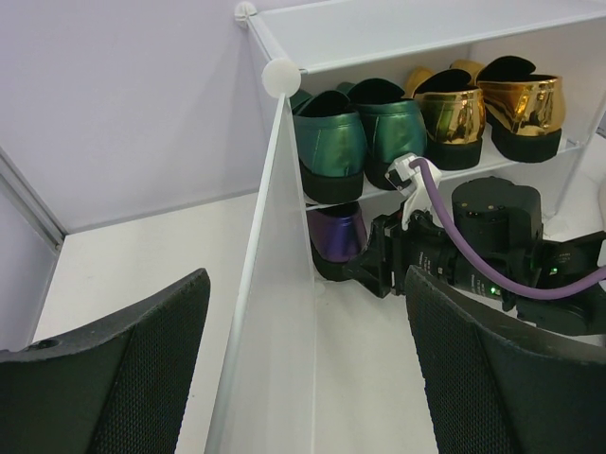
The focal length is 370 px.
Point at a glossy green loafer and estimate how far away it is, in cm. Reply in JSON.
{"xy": [329, 131], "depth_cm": 41.6}
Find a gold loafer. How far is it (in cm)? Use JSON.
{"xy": [525, 101], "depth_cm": 45.5}
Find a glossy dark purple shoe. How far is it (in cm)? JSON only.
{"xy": [337, 231], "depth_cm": 50.4}
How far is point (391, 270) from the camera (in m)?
0.424
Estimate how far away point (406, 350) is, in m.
0.481
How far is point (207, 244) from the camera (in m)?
0.666
